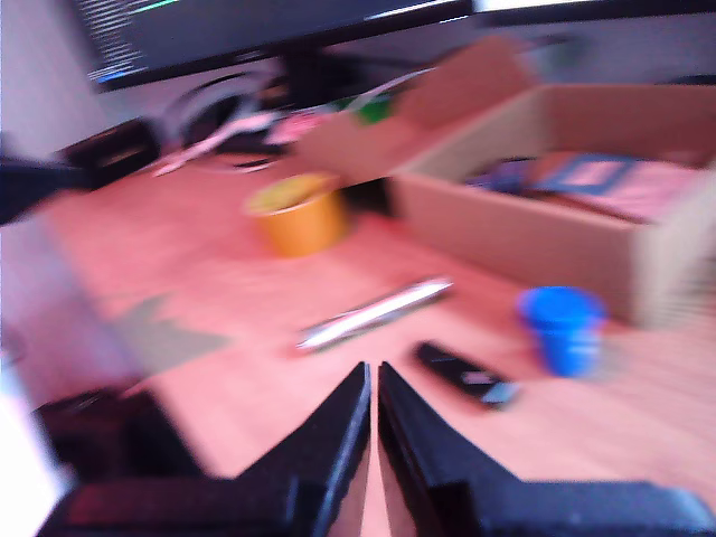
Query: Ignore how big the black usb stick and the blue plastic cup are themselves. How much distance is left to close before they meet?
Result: approximately 19 mm
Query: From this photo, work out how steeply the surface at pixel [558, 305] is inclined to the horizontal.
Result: approximately 2°
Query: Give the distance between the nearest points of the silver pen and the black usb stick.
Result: approximately 45 mm
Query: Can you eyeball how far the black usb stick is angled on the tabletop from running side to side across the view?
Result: approximately 49°
